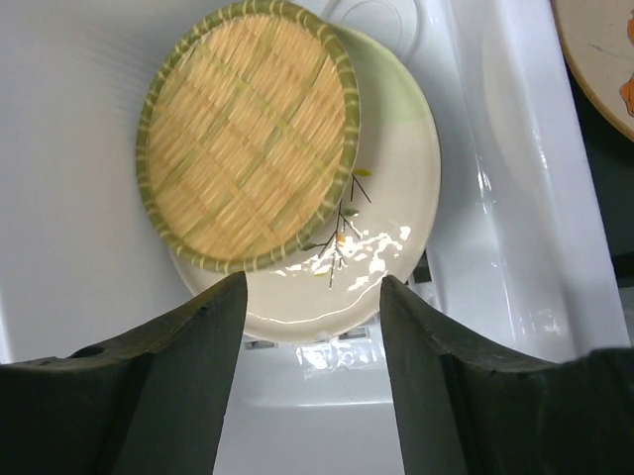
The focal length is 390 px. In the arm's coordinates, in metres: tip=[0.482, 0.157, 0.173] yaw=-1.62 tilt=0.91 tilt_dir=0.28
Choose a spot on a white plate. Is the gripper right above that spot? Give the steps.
White plate: at (311, 297)
Going straight down, the gripper lands at: (376, 261)
Gap right in the picture ≈ -0.042 m
Gap up in the picture ≈ -0.025 m
Picture right, in the arm's axes = (cos(yaw), sin(yaw)) = (cos(-1.62), sin(-1.62)) = (-0.049, -0.999)
Picture up, in the arm's axes = (-sin(yaw), cos(yaw)) = (0.999, -0.049)
Move = gap right × picture right + gap up × picture up = -0.042 × (-0.049, -0.999) + (-0.025) × (0.999, -0.049) = (-0.023, 0.043) m
New position = tip + move = (0.482, 0.157) + (-0.023, 0.043) = (0.459, 0.200) m
Distance to move = √((-0.023)² + 0.043²) = 0.049 m
Lined up (within 0.02 m)? 0.049 ≥ 0.02, so no
